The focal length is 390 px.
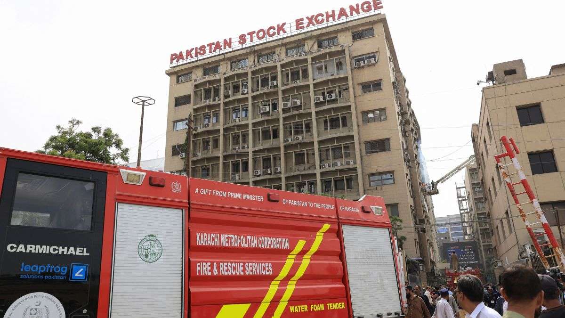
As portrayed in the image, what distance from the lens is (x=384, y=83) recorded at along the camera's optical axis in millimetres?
36656

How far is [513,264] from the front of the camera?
3186 mm

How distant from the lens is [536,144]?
26.9 metres

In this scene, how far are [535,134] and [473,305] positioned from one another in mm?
28289

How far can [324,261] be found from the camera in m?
7.07

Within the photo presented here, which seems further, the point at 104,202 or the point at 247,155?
the point at 247,155

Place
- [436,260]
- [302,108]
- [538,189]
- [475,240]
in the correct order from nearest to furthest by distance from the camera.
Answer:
[538,189] < [302,108] < [436,260] < [475,240]

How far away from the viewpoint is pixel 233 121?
133 feet

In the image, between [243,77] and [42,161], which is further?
[243,77]

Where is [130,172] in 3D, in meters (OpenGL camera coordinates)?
(-2.05, -0.18, -5.25)

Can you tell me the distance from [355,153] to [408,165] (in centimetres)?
638

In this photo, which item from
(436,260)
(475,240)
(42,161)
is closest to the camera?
(42,161)

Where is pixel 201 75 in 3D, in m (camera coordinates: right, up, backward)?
(-9.21, 9.45, -44.31)

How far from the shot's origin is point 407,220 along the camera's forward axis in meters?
32.8

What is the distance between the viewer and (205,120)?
41.9 meters

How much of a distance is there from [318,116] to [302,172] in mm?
5825

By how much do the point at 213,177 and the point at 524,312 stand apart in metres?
37.8

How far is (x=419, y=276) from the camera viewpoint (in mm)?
30891

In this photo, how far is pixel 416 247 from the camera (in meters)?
34.7

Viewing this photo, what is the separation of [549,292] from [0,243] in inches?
206

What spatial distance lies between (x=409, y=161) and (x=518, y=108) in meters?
12.0

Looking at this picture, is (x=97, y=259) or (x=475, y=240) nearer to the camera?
(x=97, y=259)

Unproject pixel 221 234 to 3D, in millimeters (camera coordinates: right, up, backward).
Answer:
(-916, -1131, -5871)
